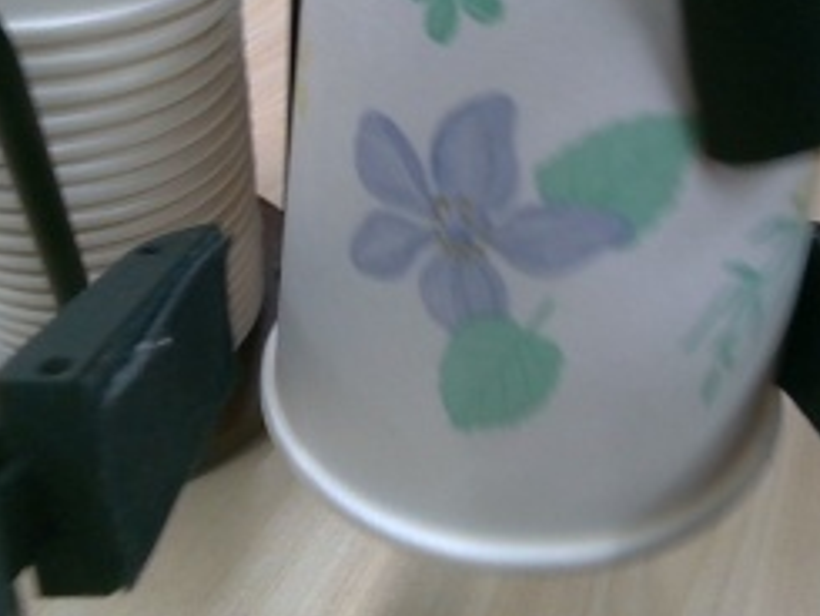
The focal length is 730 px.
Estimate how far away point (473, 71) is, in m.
0.062
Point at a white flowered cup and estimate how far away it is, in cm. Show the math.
Location: (540, 269)
Edge pixels: (291, 175), (802, 199)
Size in the image = sqrt((802 - 291)**2 + (199 - 175)**2) = 512 px
Real size ~ 5.2 cm
Distance = focal length * real size / size in the image = 730 * 5.2 / 512 = 7.4 cm
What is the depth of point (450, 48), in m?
0.062
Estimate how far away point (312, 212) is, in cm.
7.6
